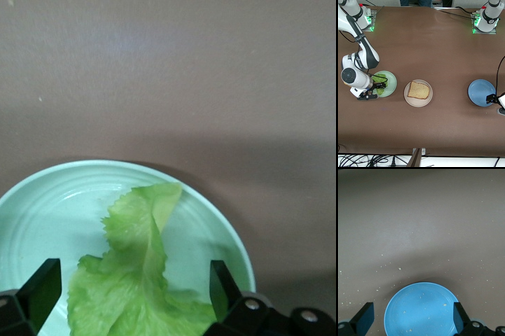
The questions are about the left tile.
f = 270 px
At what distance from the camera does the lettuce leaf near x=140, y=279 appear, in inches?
The camera is 7.1 inches from the lettuce leaf near x=140, y=279.

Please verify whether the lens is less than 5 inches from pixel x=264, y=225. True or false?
false

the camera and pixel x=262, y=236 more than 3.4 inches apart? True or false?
true

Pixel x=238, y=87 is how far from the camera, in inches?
The camera is 6.9 inches from pixel x=238, y=87.

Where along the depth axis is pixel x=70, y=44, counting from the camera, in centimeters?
That's 17.4 centimeters.

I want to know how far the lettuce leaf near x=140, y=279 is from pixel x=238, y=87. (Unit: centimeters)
Best guess: 14.2 centimeters.

